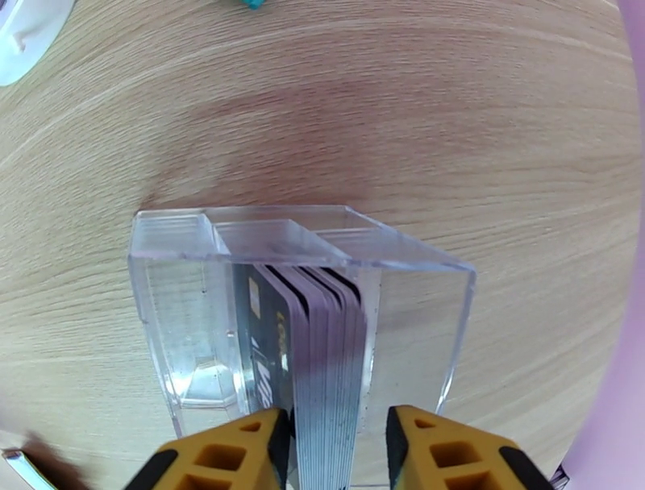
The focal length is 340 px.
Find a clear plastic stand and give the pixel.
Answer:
[177, 322]

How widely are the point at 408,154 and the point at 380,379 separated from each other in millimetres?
117

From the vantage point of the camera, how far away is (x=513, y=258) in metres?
0.164

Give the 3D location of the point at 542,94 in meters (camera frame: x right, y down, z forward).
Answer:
(0.110, -0.084, 0.137)

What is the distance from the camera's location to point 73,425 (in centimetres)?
15.7

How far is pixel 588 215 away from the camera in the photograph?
0.543 ft

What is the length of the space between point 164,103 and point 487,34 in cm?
15.0

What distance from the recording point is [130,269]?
4.88 inches

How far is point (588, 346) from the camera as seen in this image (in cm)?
20.9

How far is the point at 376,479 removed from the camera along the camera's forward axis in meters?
0.210

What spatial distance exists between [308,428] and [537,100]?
178mm

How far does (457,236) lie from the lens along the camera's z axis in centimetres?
15.4

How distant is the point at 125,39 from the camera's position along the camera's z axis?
0.327 ft

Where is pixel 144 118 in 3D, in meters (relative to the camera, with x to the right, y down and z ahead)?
(-0.078, -0.055, 0.115)

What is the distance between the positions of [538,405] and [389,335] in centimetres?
17.4

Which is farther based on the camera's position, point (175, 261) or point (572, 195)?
point (572, 195)

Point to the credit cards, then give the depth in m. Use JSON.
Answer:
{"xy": [322, 355], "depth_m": 0.077}

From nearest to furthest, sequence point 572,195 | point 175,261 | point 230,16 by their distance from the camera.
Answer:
point 230,16, point 175,261, point 572,195

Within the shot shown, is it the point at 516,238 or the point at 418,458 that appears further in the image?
the point at 516,238
